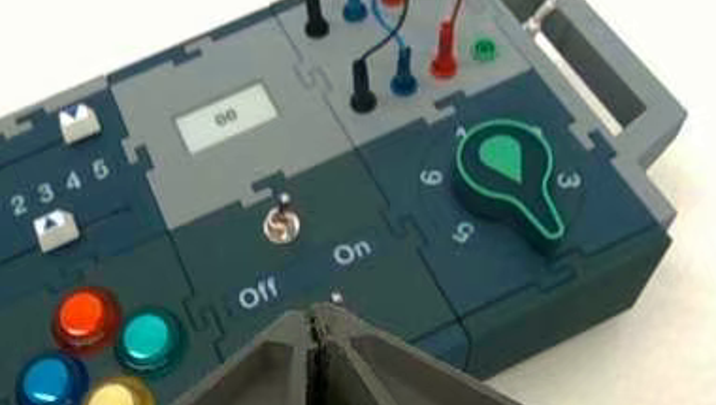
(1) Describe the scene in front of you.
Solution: A dark blue and grey control panel made of interlocking pieces sits on a white surface. It has coloured round buttons, white sliders, a toggle switch, a small display, a green-trimmed dial and several plugged-in cables. The tips of your gripper are visible at the bottom of the view.
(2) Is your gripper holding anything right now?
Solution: No, your gripper doesn't appear to be holding anything.
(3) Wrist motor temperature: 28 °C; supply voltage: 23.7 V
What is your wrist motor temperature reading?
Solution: 28 °C
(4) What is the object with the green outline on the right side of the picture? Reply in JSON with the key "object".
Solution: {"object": "rotary dial"}
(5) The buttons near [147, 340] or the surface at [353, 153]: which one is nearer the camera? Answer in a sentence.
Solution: It's the buttons near [147, 340].
